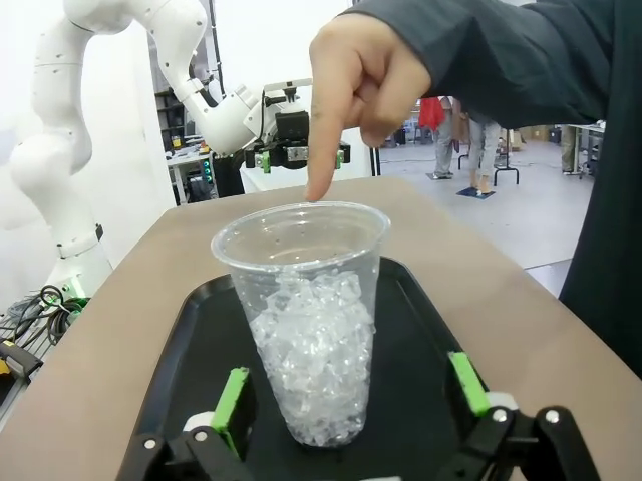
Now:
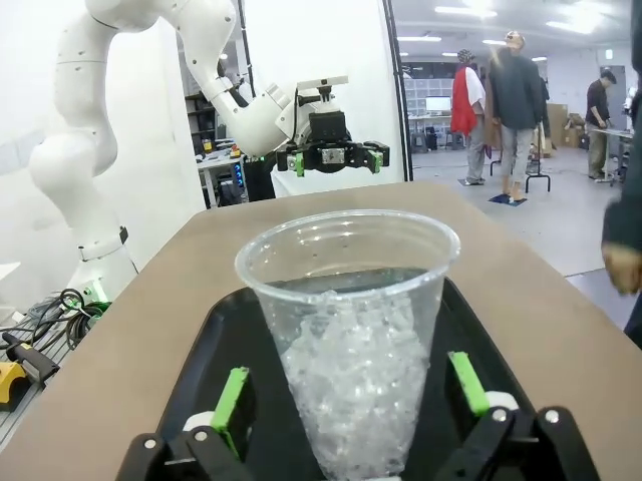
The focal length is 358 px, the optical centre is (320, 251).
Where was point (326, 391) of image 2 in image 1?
[288, 350]
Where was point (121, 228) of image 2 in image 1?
[97, 226]
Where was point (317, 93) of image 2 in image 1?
[283, 94]
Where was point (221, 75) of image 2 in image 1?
[192, 77]
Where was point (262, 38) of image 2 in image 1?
[232, 36]
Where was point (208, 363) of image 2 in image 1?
[185, 345]
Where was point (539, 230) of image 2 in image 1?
[506, 223]
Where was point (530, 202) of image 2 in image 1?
[498, 195]
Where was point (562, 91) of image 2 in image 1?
hidden
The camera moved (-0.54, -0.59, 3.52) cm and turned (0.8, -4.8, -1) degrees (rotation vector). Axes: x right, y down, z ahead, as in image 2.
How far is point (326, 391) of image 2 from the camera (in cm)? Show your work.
Match in image 1: (288, 350)
Lens distortion: too large to triangulate
Depth ≈ 14.1 cm
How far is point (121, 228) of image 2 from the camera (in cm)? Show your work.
Match in image 1: (97, 226)
Lens distortion: too large to triangulate
Depth ≈ 69.2 cm
